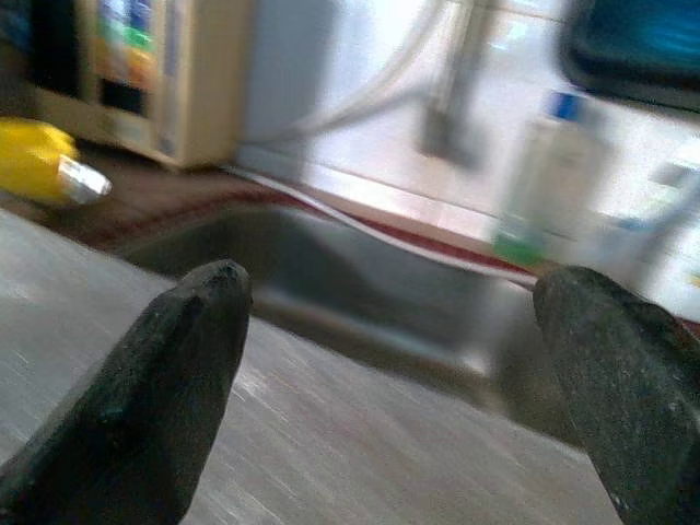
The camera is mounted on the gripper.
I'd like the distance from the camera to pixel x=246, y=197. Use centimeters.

55.1

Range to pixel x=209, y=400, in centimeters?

7.7

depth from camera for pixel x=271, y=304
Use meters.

0.584

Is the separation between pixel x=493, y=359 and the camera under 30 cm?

no

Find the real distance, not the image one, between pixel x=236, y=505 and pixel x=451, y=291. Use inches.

16.3

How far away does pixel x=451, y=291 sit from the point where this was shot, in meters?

0.526

